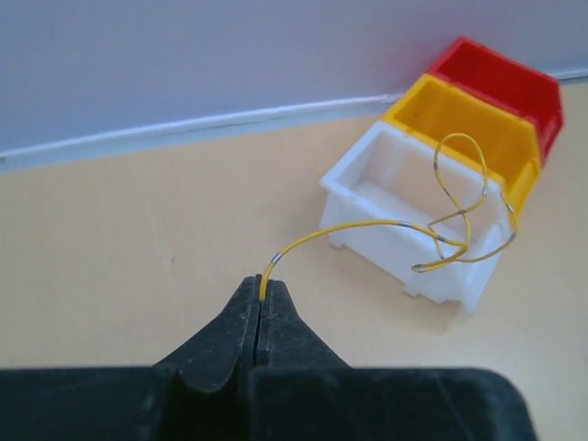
1. Measure the straight-line distance from the spot at pixel [238, 371] to the spot at pixel [433, 293].
A: 1770 millimeters
B: 182 millimeters
C: 830 millimeters
D: 389 millimeters
D: 389 millimeters
2. Say which is nearer to the lens: the spot at pixel [353, 371] or the spot at pixel [196, 354].
A: the spot at pixel [196, 354]
B: the spot at pixel [353, 371]
B: the spot at pixel [353, 371]
3. For this image, determine the depth of the spot at pixel [238, 371].
A: 141 millimeters
B: 71 millimeters
B: 71 millimeters
4. What's the 3D distance the spot at pixel [20, 58] to the spot at pixel [90, 364]?
A: 93 millimeters
B: 300 millimeters
C: 167 millimeters
B: 300 millimeters
5. Identify the one closer to the camera: the spot at pixel [90, 364] or the spot at pixel [578, 109].
A: the spot at pixel [90, 364]
B: the spot at pixel [578, 109]
A: the spot at pixel [90, 364]
6. Between the spot at pixel [578, 109] and the spot at pixel [196, 354], what's the distance?
A: 784 millimeters
B: 1473 millimeters
C: 222 millimeters
D: 418 millimeters
A: 784 millimeters
7. What's the camera depth reading for the spot at pixel [20, 58]?
A: 92 millimeters
B: 197 millimeters
C: 423 millimeters
D: 43 millimeters
C: 423 millimeters
